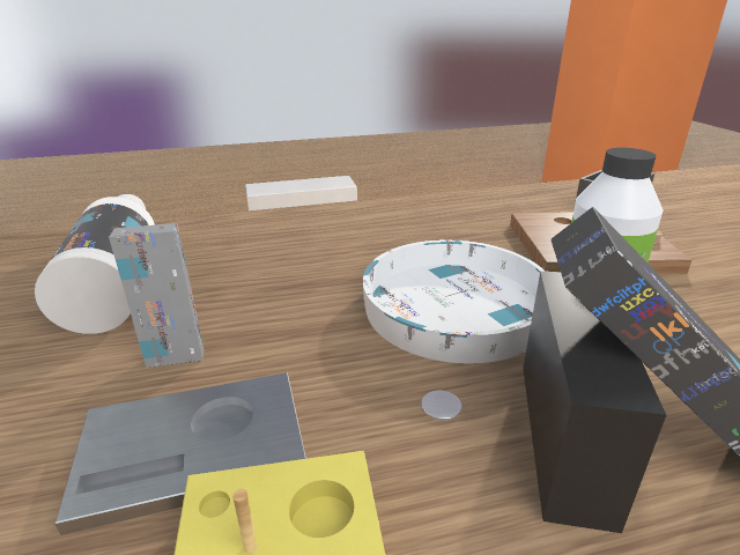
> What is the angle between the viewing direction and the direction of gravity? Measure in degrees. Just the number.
61
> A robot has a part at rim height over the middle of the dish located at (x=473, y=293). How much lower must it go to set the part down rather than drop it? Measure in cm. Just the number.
2
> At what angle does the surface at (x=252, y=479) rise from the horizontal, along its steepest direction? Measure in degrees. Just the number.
0
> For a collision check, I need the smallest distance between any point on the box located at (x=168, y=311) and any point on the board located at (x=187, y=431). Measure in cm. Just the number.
4
